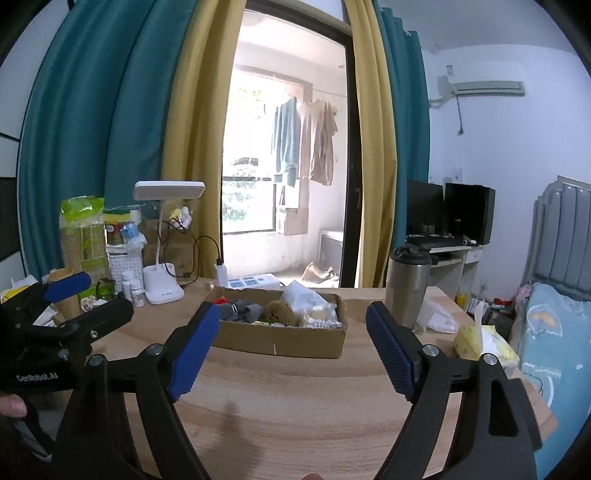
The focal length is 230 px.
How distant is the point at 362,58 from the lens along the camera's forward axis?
90.4cm

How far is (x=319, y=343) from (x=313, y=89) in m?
2.027

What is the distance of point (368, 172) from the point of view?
1.014 m

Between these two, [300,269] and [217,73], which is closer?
[217,73]

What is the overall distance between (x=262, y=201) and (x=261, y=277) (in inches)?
81.24

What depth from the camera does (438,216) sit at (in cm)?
153.1

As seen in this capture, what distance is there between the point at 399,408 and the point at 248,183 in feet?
8.160

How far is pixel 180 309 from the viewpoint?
483mm

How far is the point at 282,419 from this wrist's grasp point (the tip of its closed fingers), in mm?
214

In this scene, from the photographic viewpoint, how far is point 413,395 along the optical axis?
60mm

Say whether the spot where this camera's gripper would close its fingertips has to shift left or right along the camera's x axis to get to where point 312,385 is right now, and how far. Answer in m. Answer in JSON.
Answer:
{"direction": "right", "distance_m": 0.029}

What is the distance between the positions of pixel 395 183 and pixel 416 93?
3.175ft

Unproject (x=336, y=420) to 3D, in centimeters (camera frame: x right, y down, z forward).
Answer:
(5.6, 22.9, 22.1)

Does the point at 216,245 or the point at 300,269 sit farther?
the point at 300,269

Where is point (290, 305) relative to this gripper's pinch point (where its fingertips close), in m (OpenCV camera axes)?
(-0.004, 0.086, 0.293)

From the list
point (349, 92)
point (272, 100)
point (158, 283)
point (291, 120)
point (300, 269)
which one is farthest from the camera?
point (300, 269)

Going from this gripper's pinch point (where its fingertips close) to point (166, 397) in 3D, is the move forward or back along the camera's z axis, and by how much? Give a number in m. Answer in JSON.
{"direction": "back", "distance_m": 0.077}

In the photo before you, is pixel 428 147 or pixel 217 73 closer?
pixel 217 73

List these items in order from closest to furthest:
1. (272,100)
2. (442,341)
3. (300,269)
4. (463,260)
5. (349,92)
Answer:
(442,341) → (349,92) → (463,260) → (272,100) → (300,269)

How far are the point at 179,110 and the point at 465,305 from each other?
230.4 centimetres

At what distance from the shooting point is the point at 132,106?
21.33 inches

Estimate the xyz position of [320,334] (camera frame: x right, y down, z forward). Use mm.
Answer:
(43, 142, 328)

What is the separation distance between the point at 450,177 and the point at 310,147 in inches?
52.55

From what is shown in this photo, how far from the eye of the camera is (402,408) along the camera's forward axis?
0.222 m

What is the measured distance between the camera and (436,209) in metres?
1.513

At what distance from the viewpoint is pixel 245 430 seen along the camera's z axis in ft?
0.666

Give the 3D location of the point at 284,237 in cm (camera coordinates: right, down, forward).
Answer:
(-9.5, -4.7, 273.0)
